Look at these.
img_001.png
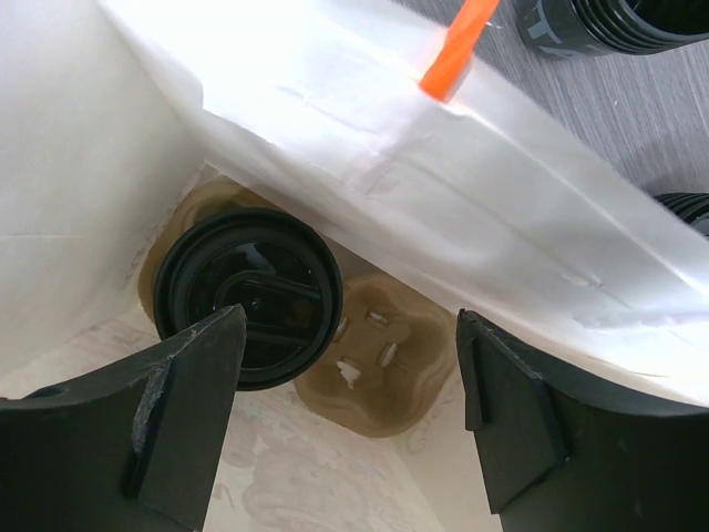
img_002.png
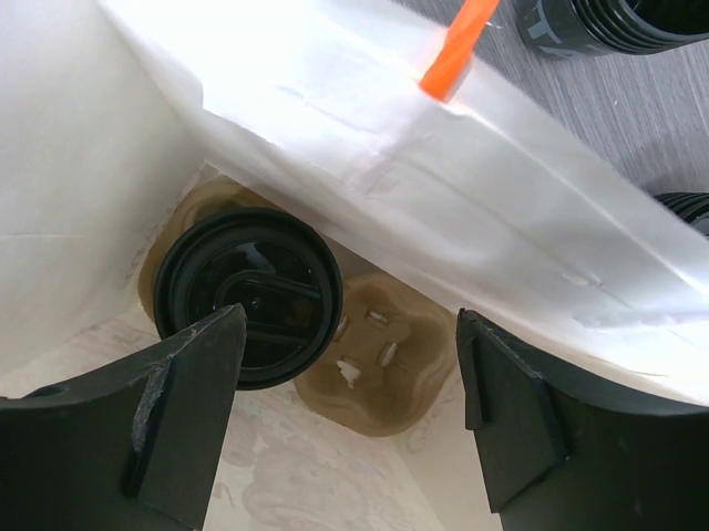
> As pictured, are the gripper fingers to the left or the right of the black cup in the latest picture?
left
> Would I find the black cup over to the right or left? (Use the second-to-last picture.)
right
